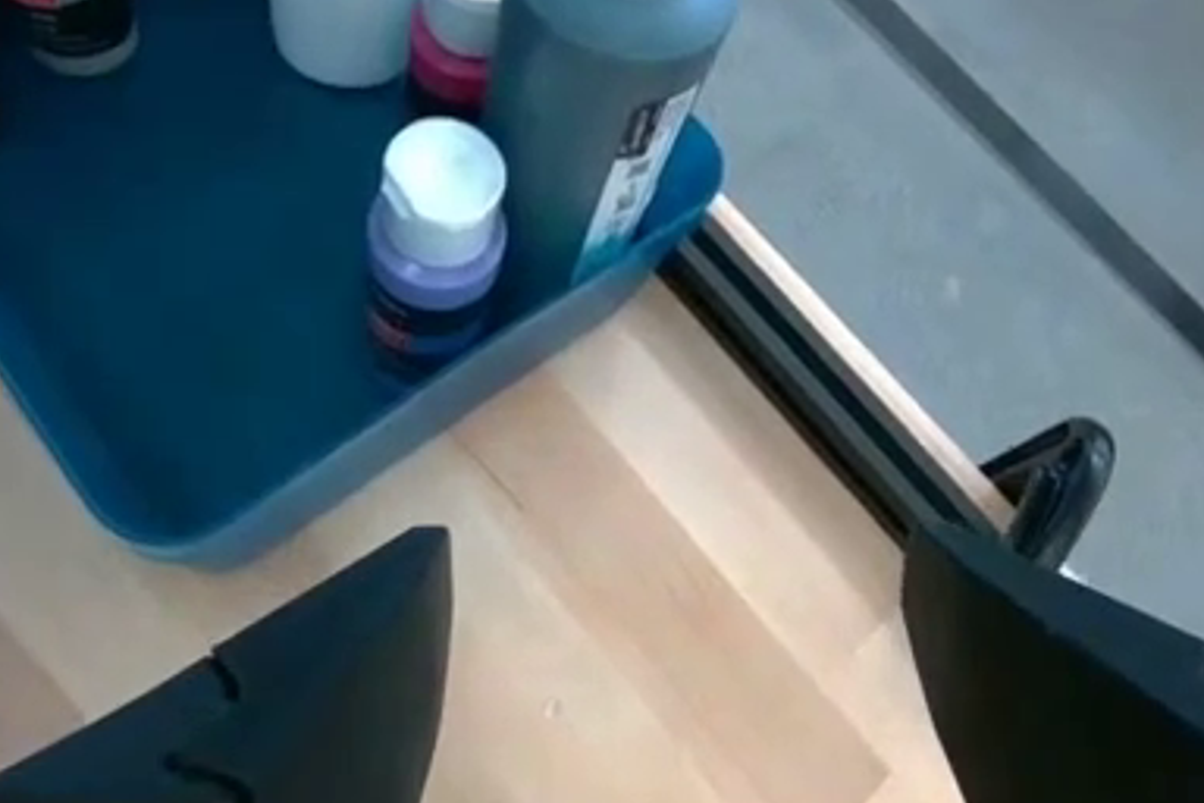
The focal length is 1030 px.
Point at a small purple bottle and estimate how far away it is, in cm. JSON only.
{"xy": [437, 243], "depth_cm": 23.0}
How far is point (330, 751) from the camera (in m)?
0.07
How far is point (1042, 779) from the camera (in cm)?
8.0
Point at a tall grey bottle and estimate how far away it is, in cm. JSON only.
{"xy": [612, 51], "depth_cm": 20.3}
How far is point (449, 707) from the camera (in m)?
0.28
